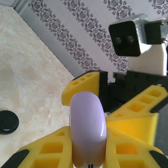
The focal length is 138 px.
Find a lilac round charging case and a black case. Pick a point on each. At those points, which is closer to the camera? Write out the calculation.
Lilac round charging case: pixel (86, 129), depth ≈ 6.9 cm
Black case: pixel (5, 121), depth ≈ 26.2 cm
Depths: 6.9 < 26.2
Answer: lilac round charging case
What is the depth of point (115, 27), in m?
0.157
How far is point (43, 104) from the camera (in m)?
0.396
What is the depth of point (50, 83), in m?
0.482
